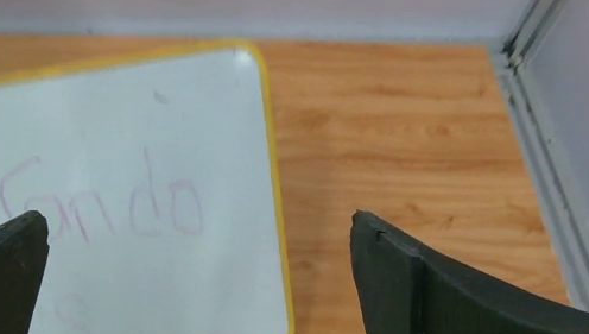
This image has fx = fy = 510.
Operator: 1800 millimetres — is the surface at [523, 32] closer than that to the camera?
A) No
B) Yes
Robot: B
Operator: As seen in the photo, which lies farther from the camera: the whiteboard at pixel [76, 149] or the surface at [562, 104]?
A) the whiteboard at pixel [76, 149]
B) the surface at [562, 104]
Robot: B
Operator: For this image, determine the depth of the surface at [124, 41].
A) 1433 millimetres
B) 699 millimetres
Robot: B
